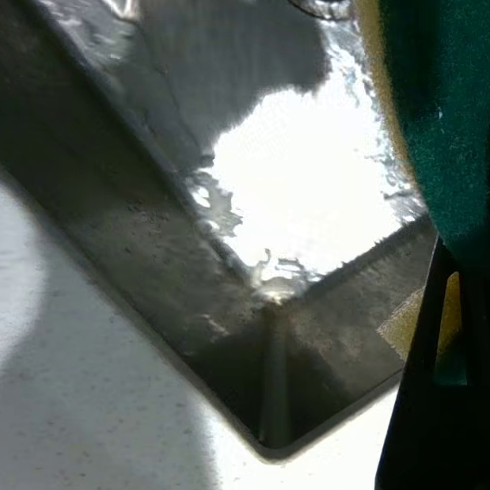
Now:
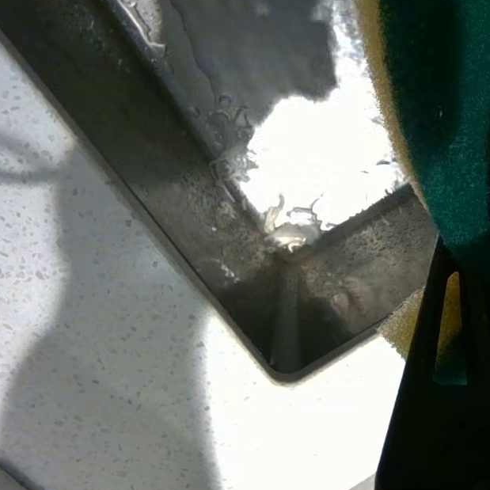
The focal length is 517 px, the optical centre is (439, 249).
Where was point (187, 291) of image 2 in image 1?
[174, 381]
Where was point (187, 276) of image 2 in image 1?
[173, 366]
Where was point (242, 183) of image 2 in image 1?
[227, 238]
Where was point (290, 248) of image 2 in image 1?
[278, 301]
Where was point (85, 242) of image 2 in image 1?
[69, 341]
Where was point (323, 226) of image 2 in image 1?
[311, 277]
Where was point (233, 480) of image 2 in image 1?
out of view
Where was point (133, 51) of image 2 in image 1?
[113, 117]
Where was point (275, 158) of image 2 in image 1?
[261, 213]
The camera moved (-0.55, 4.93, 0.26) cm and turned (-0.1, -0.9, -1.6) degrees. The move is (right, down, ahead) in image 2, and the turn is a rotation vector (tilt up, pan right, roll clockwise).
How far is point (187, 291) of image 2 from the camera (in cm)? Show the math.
Match in image 1: (174, 381)
Lens distortion: small
With the camera's turn undone = (174, 381) rotated by (0.1, 0.9, 1.6) degrees = (181, 372)
Shift in y = 372 - 291 = 81 px
Pixels from centre = 372 - 249 = 123 px
Depth = (focal length * move down - pixels from centre * move ahead) / shift = (517 * 4.93 - 123 * 0.26) / 81 = (2548.81 - 31.98) / 81 = 2516.83 / 81 = 31.1 cm
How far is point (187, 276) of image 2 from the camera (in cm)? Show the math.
Match in image 1: (173, 366)
Lens distortion: small
With the camera's turn undone = (173, 366) rotated by (0.1, 0.9, 1.6) degrees = (180, 357)
Shift in y = 357 - 276 = 81 px
Pixels from centre = 357 - 249 = 108 px
Depth = (focal length * move down - pixels from centre * move ahead) / shift = (517 * 4.93 - 108 * 0.26) / 81 = (2548.81 - 28.08) / 81 = 2520.73 / 81 = 31.1 cm
